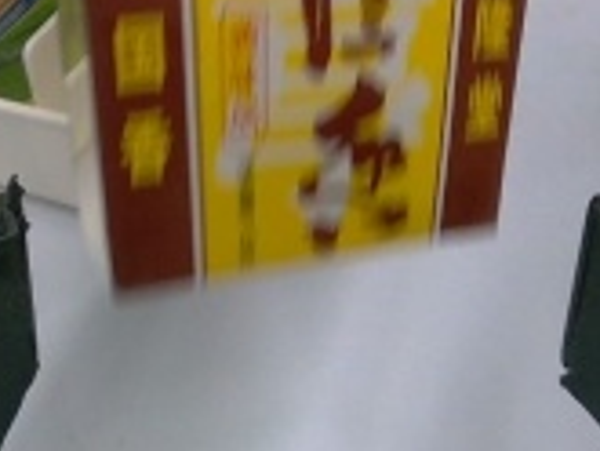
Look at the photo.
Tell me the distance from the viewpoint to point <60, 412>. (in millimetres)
206
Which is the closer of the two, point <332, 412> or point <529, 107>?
point <332, 412>
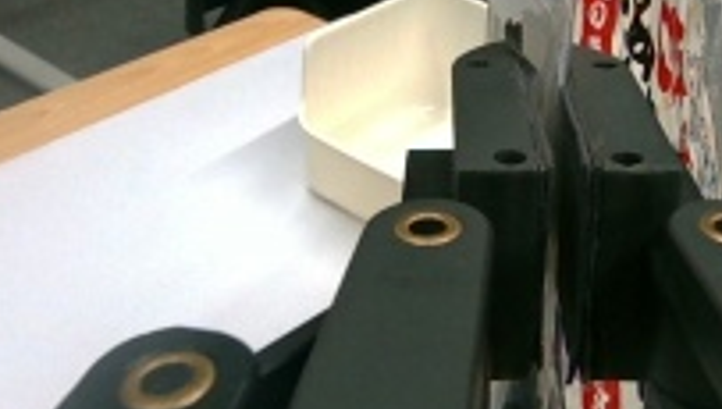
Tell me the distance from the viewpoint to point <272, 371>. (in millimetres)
70
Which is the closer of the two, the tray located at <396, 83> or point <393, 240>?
point <393, 240>
